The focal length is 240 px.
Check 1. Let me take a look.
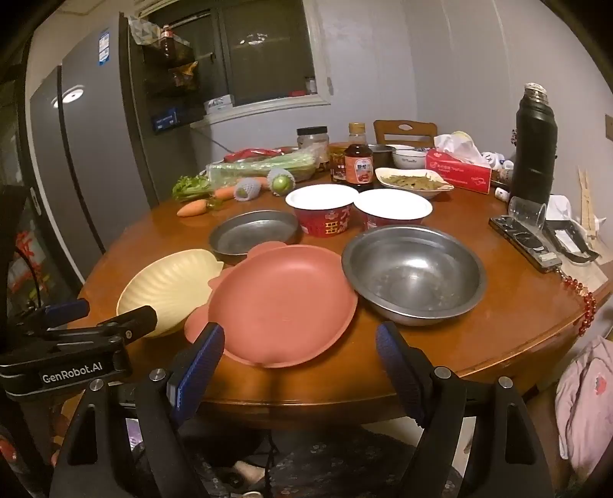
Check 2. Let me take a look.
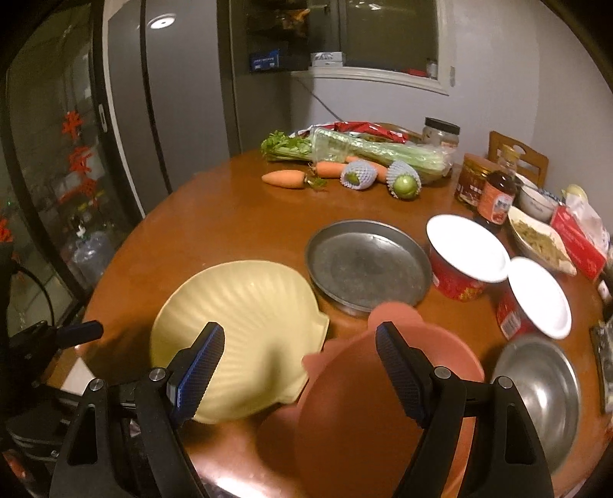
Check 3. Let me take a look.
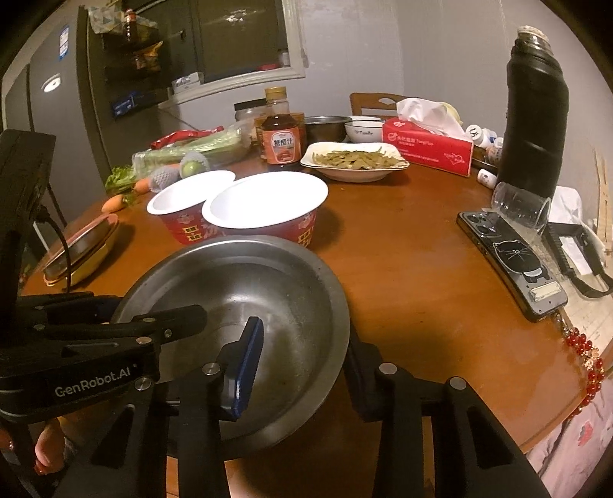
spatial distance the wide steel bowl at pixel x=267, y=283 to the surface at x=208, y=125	1.466 m
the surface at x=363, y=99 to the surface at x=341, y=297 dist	1.249 m
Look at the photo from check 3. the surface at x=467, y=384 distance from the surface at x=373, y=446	0.064 m
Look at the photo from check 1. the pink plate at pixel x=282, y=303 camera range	0.233 m
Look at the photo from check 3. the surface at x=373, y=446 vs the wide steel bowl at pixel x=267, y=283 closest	the surface at x=373, y=446
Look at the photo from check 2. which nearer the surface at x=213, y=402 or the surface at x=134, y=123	the surface at x=213, y=402
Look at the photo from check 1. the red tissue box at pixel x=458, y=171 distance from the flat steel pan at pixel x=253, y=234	0.498 m
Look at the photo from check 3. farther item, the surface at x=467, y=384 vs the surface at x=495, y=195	the surface at x=495, y=195
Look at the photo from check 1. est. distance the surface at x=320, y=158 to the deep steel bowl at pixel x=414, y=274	0.434 m
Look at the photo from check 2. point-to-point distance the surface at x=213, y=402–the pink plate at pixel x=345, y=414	0.095 m
